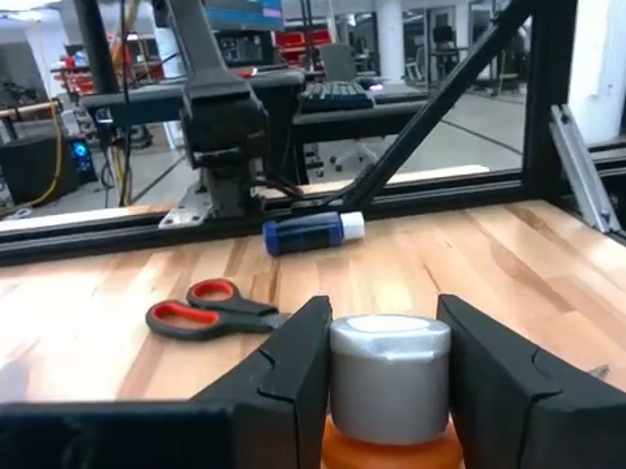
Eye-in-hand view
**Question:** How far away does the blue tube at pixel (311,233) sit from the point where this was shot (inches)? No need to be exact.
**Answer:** 16 inches

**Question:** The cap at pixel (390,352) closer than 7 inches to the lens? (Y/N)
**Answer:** Y

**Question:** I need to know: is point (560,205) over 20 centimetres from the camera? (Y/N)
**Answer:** Y

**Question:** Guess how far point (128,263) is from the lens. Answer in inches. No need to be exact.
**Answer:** 18 inches

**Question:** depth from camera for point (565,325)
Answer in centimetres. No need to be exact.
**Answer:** 26 centimetres

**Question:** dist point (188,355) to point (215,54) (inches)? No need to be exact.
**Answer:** 13 inches

